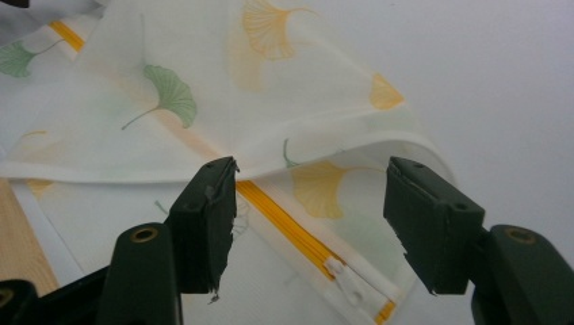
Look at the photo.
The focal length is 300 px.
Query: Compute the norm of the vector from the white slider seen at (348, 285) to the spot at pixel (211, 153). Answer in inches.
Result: Somewhere around 4.6 inches.
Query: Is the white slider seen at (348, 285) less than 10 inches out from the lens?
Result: Yep
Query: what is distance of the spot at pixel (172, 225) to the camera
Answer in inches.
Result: Close to 2.7 inches.
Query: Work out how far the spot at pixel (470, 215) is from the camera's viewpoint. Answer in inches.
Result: 2.7 inches from the camera.
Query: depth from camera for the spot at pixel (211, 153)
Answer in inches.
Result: About 7.8 inches.
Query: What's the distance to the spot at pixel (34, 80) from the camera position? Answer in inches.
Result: Maybe 10.0 inches.
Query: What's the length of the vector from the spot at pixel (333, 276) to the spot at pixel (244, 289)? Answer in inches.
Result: Best guess: 1.8 inches.
